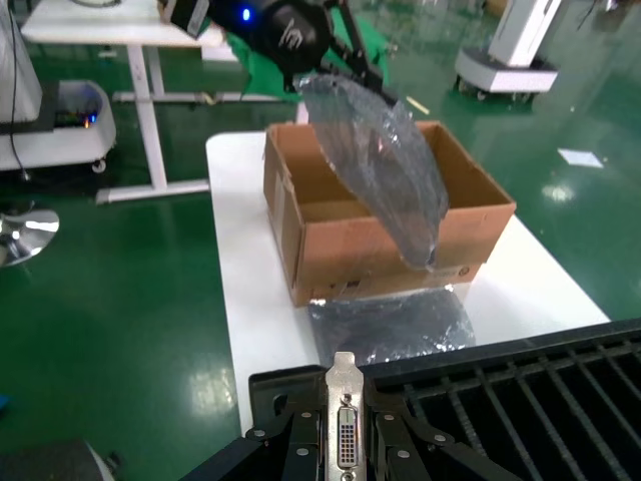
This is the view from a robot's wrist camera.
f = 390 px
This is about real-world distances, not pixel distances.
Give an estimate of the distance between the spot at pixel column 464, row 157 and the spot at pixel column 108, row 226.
148.5 centimeters
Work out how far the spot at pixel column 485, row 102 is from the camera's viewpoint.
317.4 centimeters
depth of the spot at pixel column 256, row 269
63.1 centimeters
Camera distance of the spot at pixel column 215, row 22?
37.8 centimeters
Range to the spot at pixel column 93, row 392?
113.5 centimeters
